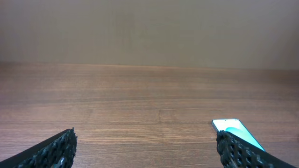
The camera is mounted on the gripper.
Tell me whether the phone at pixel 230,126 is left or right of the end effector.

right

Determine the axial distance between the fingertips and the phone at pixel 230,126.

19.4 cm

